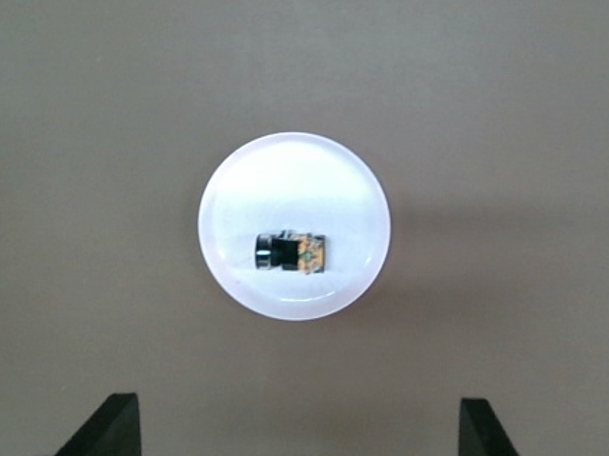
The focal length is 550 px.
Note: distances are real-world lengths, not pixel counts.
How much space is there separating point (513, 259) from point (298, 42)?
0.297 m

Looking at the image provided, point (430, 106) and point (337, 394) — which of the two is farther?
point (337, 394)

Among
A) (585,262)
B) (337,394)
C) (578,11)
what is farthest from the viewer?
(337,394)

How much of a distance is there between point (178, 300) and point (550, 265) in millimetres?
378

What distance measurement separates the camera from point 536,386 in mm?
548

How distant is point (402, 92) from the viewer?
509 mm

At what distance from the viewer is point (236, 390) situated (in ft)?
1.926

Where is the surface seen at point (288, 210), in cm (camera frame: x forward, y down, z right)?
(53.9, -1.7, -1.5)

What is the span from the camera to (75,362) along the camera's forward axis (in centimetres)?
60.1

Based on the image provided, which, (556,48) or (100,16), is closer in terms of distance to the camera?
(556,48)

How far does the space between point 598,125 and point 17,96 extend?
56.5 cm

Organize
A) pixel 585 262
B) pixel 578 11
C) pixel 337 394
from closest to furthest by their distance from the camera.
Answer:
pixel 578 11, pixel 585 262, pixel 337 394

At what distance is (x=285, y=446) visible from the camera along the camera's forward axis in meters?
0.593

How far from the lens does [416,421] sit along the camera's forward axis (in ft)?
1.871

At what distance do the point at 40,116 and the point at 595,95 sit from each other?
0.539 m

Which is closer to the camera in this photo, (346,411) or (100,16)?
(100,16)

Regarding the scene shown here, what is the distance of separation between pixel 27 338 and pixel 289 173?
1.104 feet

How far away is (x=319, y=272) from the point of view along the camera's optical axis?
531 millimetres

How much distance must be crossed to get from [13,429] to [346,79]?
0.524 m

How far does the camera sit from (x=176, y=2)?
20.37 inches

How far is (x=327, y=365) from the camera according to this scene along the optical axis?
57.0 cm

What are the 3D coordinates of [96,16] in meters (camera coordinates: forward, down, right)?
(0.529, -0.204, -0.199)

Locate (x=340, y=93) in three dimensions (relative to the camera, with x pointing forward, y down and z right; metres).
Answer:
(0.516, -0.128, 0.035)
